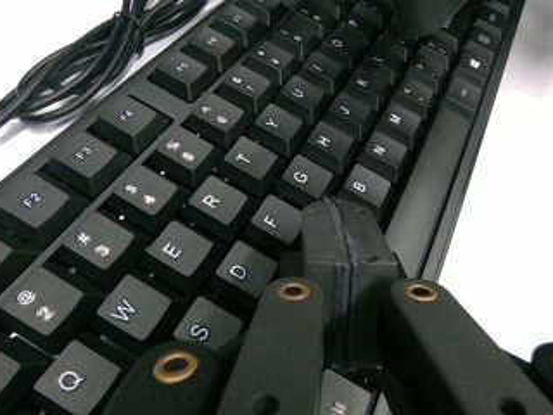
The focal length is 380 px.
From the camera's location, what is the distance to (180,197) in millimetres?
117

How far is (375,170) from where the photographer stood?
133 millimetres

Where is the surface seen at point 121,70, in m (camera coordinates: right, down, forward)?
(-0.063, -0.056, 0.157)

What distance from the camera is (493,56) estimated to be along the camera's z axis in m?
0.18

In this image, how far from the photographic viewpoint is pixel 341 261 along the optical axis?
0.239 ft

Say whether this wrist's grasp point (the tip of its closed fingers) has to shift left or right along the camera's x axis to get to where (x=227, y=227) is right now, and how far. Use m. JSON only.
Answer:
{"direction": "left", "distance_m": 0.032}

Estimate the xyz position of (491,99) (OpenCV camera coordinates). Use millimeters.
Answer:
(101, -51, 169)

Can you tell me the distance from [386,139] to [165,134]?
8.0 cm

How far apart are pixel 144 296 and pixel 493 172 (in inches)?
6.06

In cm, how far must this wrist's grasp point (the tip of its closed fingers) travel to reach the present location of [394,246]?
2.3

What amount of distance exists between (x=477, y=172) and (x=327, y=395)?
12.2cm

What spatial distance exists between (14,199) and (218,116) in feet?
0.21

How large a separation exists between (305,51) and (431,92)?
0.06 meters

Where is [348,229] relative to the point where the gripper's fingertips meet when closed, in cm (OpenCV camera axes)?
(0.0, -0.2, -2.7)

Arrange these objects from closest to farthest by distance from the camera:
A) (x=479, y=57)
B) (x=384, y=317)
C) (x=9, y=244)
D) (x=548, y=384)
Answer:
1. (x=548, y=384)
2. (x=384, y=317)
3. (x=9, y=244)
4. (x=479, y=57)

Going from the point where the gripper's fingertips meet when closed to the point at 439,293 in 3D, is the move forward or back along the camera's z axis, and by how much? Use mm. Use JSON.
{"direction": "back", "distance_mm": 48}

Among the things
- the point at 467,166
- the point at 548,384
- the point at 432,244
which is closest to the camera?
the point at 548,384

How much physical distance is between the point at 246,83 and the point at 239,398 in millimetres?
119

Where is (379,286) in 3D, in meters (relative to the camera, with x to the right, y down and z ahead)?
(0.020, 0.016, 0.073)

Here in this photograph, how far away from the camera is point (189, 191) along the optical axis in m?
0.12

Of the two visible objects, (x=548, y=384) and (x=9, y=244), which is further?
(x=9, y=244)

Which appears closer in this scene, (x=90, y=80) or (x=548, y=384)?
(x=548, y=384)

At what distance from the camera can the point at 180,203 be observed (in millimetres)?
117

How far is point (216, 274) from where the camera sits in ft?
0.35

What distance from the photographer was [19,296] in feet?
0.31

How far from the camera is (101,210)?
0.11 metres

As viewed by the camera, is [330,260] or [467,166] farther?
[467,166]
